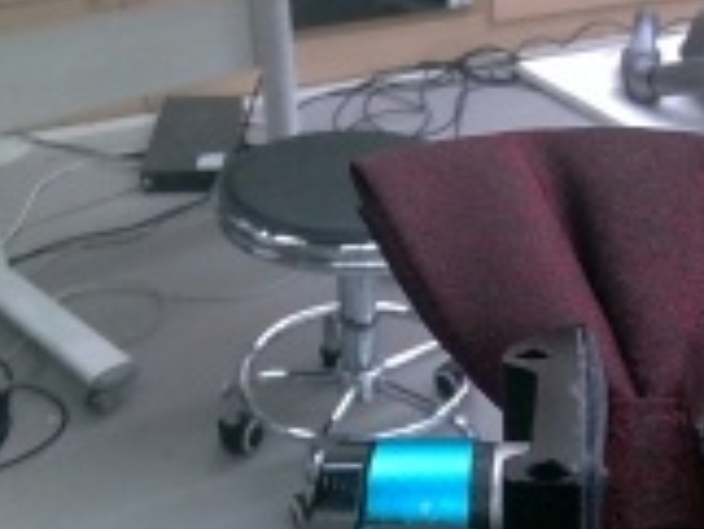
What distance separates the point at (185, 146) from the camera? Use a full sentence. The camera sees the point at (185, 146) at a depth of 2.259 meters.
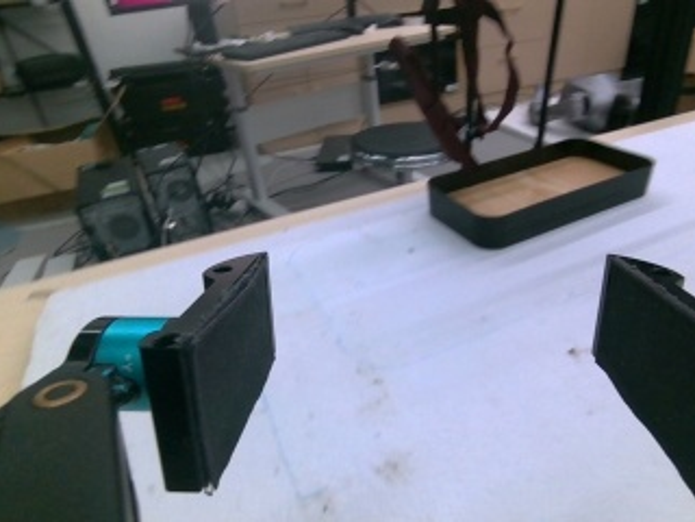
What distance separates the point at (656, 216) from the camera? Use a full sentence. The camera sees the point at (656, 216) at a depth of 0.382 meters.
